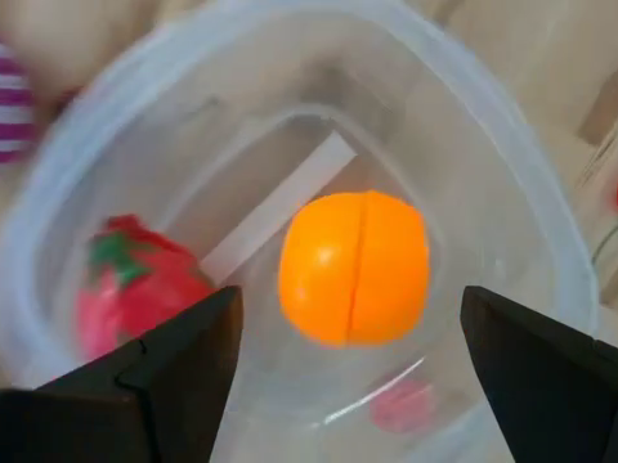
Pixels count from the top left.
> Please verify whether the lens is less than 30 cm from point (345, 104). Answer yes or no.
Yes
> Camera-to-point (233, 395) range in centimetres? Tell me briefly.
By my estimate, point (233, 395) is 19.7 cm from the camera.
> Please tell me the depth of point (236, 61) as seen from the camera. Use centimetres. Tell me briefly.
The distance from the camera to point (236, 61) is 15.3 cm.
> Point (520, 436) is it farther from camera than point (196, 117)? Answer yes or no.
No
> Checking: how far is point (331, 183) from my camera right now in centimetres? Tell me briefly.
The camera sees point (331, 183) at a depth of 16.8 cm.
